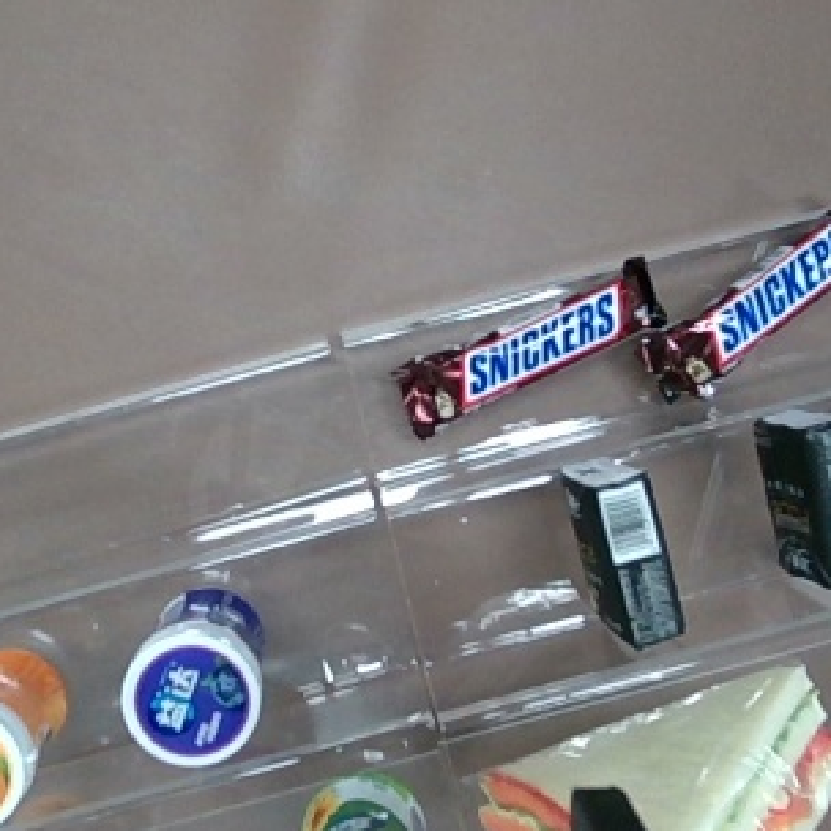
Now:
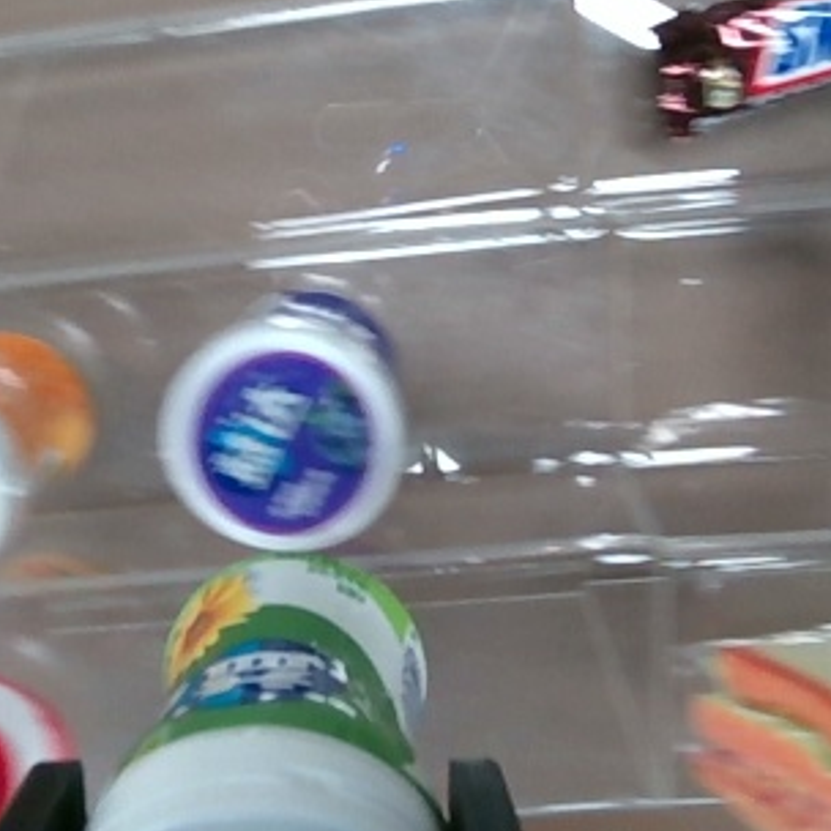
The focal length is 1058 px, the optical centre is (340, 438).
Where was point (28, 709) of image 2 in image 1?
out of view
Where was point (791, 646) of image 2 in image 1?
[522, 765]
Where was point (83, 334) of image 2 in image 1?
[49, 637]
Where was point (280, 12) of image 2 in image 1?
[153, 394]
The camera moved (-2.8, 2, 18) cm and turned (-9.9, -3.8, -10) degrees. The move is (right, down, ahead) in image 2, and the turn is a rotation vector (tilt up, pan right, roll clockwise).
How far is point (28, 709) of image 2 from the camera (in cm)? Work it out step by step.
In image 1: out of view, so can't triangulate
Estimated depth ≈ 28.7 cm
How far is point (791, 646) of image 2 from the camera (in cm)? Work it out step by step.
In image 1: (522, 765)
Lens distortion: small
Corrected for the turn = (522, 765) rotated by (9.9, 3.8, 10) degrees = (544, 608)
Shift in x = 544 - 791 = -247 px
Pixels from centre = 544 - 340 = 204 px
Depth = (focal length · move right - pixels from centre · move ahead) / shift = (1058 · (-2.8) - 204 · 18) / (-247) = (-2962.4 - 3672) / (-247) = -6634.4 / (-247) = 26.9 cm
